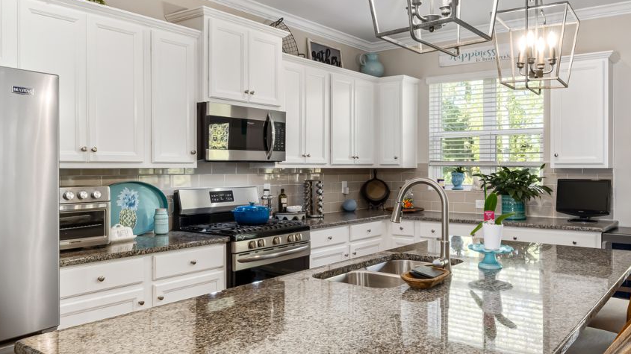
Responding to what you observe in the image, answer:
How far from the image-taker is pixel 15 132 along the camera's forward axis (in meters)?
2.35

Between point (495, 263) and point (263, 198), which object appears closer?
point (495, 263)

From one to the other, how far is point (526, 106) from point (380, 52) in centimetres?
166

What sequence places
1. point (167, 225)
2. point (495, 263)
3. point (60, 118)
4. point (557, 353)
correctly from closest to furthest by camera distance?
point (557, 353) < point (495, 263) < point (60, 118) < point (167, 225)

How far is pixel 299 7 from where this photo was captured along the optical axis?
4.37 metres

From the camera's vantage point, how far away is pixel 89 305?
2.77 m

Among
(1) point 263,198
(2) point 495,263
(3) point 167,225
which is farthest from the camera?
(1) point 263,198

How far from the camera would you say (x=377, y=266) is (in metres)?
2.35

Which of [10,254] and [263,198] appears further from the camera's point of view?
[263,198]

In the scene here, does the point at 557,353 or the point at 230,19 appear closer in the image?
the point at 557,353

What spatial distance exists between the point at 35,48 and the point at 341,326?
2.32 meters

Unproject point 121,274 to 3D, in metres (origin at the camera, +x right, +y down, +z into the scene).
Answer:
(-1.00, 0.51, 2.91)

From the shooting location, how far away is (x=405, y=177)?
17.7ft

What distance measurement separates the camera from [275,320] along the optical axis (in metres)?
1.45

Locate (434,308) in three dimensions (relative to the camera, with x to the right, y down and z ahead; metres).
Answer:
(0.36, 0.39, 1.55)

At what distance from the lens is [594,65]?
4.01m

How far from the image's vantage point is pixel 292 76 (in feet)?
14.2

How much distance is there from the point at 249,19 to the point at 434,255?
2579 millimetres

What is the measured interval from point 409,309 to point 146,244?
205 centimetres

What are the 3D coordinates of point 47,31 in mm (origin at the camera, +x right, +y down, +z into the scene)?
(-1355, -747, 2892)

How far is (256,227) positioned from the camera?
367 centimetres

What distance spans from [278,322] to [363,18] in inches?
145

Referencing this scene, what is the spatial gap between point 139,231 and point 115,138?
686 millimetres
